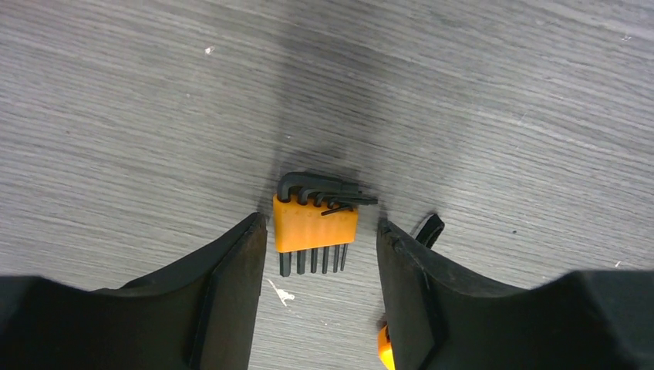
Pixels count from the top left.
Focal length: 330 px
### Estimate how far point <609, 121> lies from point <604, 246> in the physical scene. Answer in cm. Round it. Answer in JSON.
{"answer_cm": 7}

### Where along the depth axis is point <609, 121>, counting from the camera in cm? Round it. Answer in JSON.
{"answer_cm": 12}

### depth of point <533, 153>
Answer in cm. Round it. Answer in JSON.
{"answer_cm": 13}

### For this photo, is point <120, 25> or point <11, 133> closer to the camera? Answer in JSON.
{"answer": "point <120, 25>"}

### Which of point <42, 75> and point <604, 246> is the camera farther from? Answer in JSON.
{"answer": "point <604, 246>"}

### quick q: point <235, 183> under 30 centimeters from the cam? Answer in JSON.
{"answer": true}

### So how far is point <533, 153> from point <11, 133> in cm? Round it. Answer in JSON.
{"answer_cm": 20}

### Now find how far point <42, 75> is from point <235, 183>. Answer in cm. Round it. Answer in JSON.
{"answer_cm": 8}

